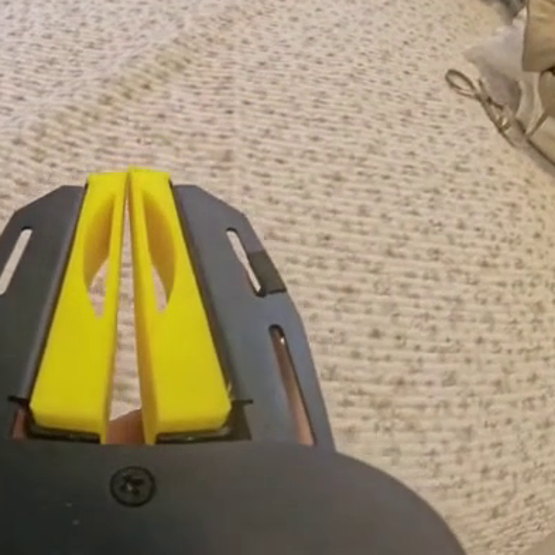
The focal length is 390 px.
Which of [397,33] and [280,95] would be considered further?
[397,33]

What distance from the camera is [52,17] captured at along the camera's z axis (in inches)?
15.58

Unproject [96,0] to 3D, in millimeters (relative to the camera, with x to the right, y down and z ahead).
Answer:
(-238, -397, 430)

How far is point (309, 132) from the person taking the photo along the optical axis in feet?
1.377

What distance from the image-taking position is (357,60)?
49.3 centimetres

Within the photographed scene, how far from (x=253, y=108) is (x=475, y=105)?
13.28 inches

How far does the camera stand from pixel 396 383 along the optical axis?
34.0 cm

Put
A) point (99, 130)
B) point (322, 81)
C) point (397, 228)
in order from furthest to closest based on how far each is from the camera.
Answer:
point (322, 81)
point (397, 228)
point (99, 130)

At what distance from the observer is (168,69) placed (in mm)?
402

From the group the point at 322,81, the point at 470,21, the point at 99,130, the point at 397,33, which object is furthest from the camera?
the point at 470,21

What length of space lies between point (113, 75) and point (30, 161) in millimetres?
144

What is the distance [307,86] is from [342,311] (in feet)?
0.882

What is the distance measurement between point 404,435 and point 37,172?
1.313 ft

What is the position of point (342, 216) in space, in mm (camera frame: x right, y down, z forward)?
(64, -56, 388)

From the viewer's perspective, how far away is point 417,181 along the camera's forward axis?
429mm

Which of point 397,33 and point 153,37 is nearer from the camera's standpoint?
point 153,37

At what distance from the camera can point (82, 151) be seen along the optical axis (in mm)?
335

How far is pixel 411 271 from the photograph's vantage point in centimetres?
38.5

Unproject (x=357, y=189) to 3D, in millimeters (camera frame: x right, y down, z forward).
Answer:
(84, -85, 405)

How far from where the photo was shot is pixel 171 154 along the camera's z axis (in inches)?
14.32

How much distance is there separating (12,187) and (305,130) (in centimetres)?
31.1

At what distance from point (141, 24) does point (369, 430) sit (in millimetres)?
527

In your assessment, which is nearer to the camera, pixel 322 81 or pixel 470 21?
pixel 322 81
